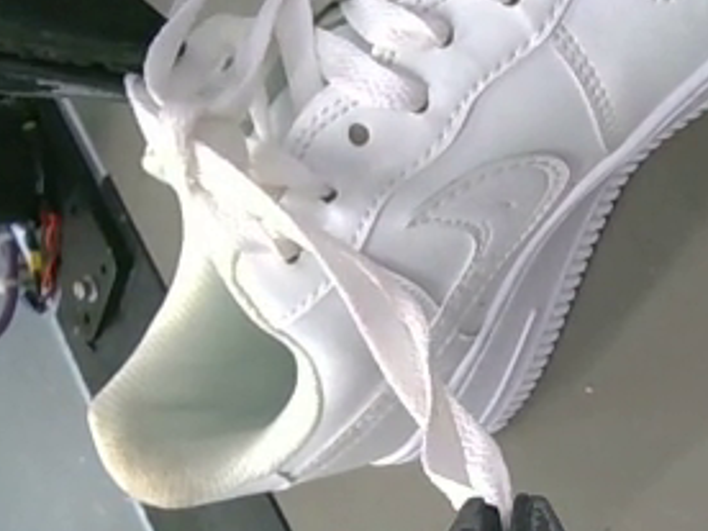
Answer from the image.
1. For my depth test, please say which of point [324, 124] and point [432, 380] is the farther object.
point [324, 124]
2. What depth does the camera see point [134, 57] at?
roughly 215 mm
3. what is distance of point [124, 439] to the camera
roughly 280 mm
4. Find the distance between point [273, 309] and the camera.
roughly 214 mm
